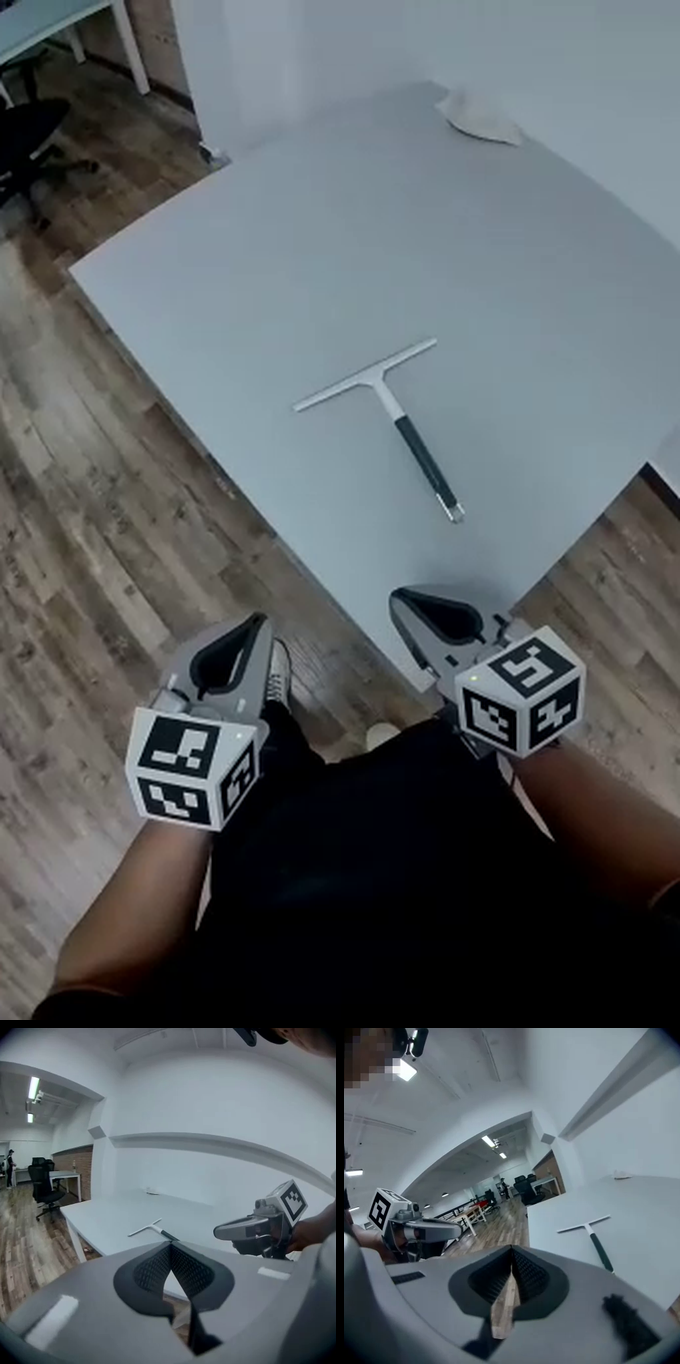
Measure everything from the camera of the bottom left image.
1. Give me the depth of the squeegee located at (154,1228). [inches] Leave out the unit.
20.3
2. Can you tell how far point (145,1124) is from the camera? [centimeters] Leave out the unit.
107.1
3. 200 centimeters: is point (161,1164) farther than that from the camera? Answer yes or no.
No
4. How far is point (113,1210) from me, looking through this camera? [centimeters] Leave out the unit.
64.3
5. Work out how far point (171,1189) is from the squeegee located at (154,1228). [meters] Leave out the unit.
0.790
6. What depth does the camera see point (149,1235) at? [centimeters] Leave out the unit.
46.5
